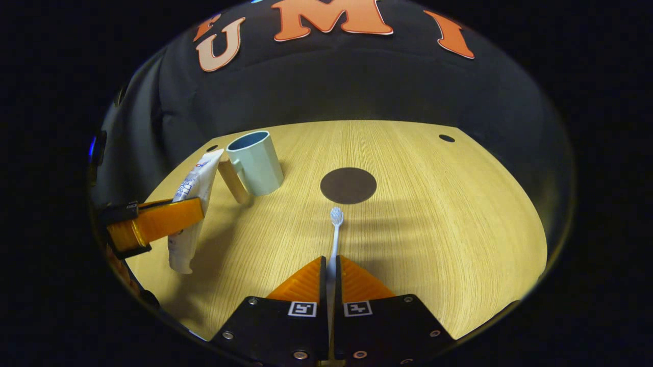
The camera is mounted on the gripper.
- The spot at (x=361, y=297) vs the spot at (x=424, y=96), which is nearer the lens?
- the spot at (x=361, y=297)
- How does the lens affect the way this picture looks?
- It looks like a wide fisheye view, with curved distortion and black corners around a rounded scene.
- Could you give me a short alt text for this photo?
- A fisheye view of two grippers over a wooden table, one holding a toothbrush and the other a white tube near a pale blue-green mug.
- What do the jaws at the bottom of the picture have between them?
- They are holding a thin white toothbrush.
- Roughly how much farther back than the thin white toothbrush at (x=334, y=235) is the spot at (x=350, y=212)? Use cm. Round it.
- approx. 4 centimetres
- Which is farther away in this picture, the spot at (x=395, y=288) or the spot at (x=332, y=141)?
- the spot at (x=332, y=141)
